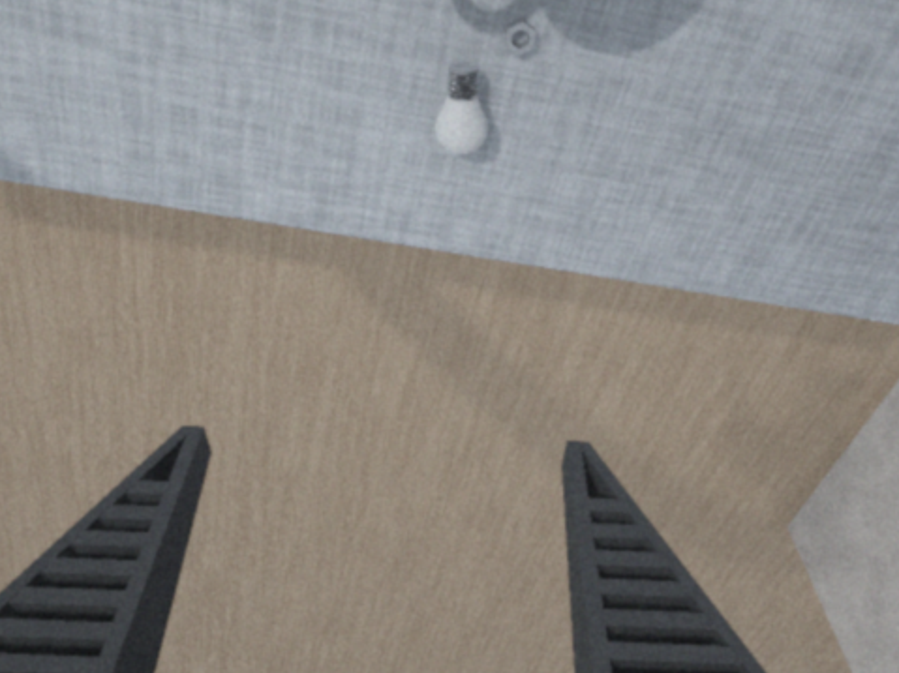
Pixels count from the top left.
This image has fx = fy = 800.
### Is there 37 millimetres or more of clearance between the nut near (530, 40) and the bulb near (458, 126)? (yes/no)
no

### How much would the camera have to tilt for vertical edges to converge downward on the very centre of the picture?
approximately 39 deg

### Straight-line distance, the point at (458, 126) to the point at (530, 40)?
approximately 62 millimetres

